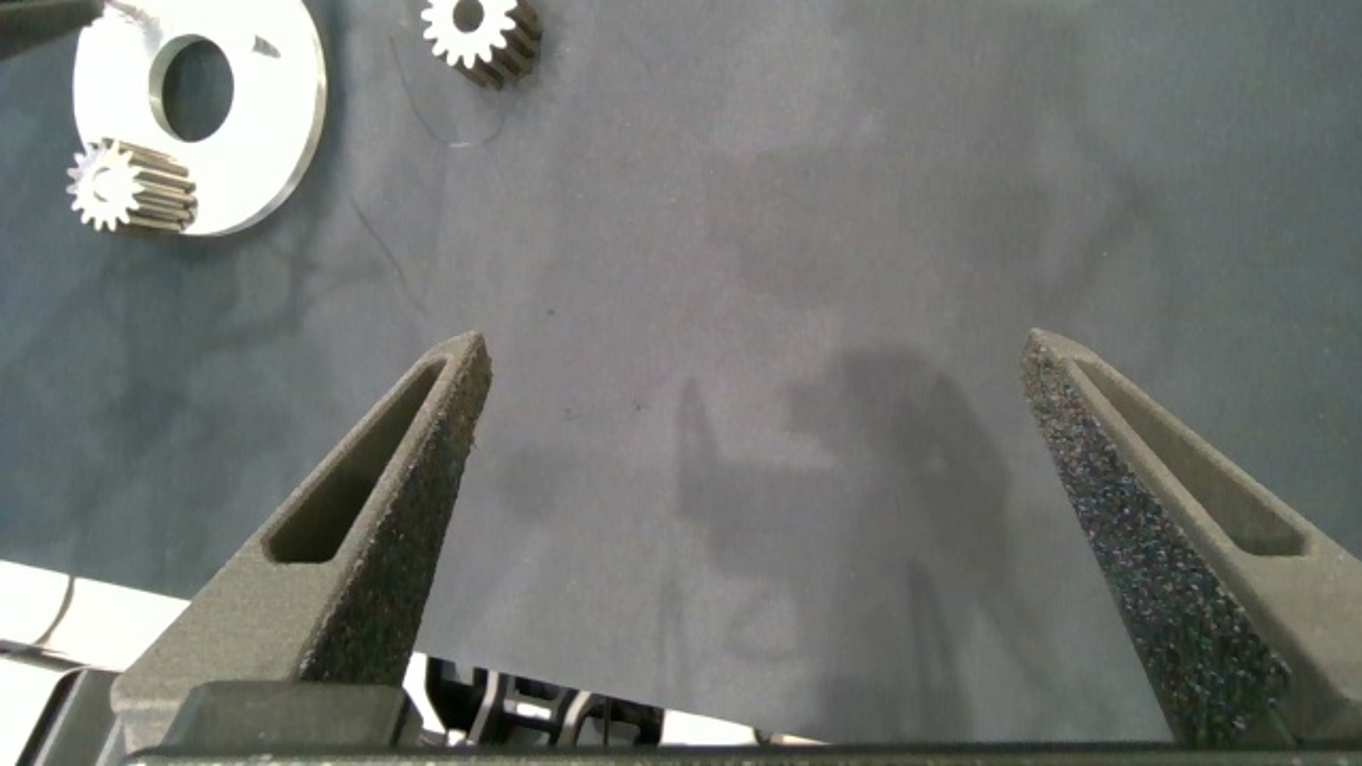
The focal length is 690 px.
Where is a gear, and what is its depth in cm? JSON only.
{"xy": [490, 56], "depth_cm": 27.7}
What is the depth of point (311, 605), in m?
0.07
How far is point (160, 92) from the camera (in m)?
0.34
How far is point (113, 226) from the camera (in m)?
0.30
